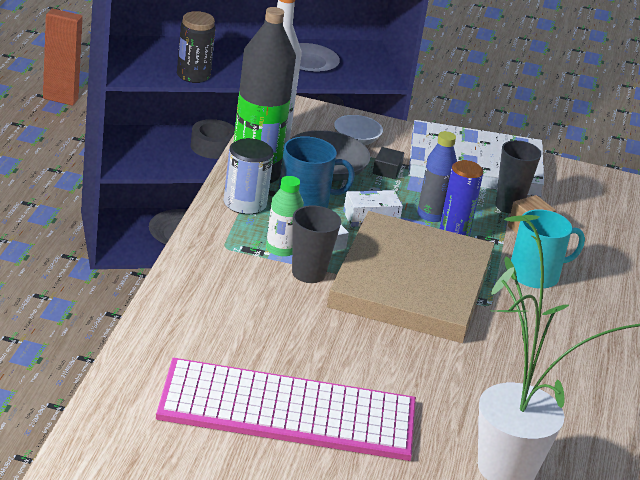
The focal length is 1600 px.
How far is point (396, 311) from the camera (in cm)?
245.7
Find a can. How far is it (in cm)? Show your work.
Pixel: (461, 197)
Opposite edges: (454, 232), (469, 161)
Apparent size = √((469 - 454)² + (232 - 161)²) = 73 px
Actual size ≈ 12.3 cm
Distance = focal length × actual size / apparent size = 1600 × 12.3 / 73 = 269.6 cm
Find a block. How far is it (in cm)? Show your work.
Pixel: (388, 163)
Opposite edges: (375, 159), (401, 166)
Apparent size = √((401 - 375)² + (166 - 159)²) = 27 px
Actual size ≈ 4.6 cm
Distance = focal length × actual size / apparent size = 1600 × 4.6 / 27 = 272.6 cm
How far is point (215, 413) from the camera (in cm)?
221.6
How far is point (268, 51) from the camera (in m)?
2.63
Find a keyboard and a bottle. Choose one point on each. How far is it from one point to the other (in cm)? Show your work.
Keyboard: at (288, 408), depth ≈ 225.0 cm
Bottle: at (283, 216), depth ≈ 254.8 cm
Difference across the image ≈ 27.6 cm
Depth difference = 254.8 - 225.0 = 29.8 cm
Distance = √(difference across the image² + depth difference²) = √(27.6² + 29.8²) = 40.6 cm
